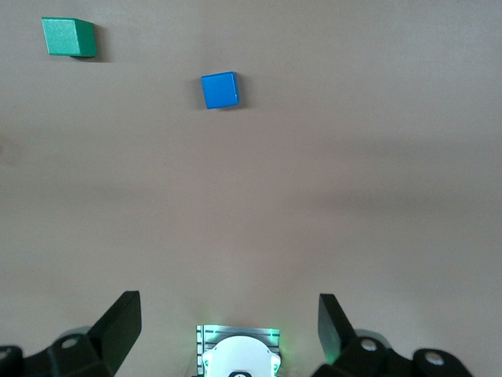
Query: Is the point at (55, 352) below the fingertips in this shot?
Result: Yes.
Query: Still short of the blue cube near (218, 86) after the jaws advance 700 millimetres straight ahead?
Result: No.
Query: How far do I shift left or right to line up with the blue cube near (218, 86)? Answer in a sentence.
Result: Relative to the jaws, the side-to-side position of the blue cube near (218, 86) is 39 millimetres to the left.
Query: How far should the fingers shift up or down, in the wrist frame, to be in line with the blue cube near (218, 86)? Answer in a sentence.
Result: To line the gripper up with the blue cube near (218, 86) in its own frame, it must move 182 millimetres up.
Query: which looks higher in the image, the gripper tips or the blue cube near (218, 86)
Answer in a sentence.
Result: In the image, the blue cube near (218, 86) appears higher than the gripper tips.
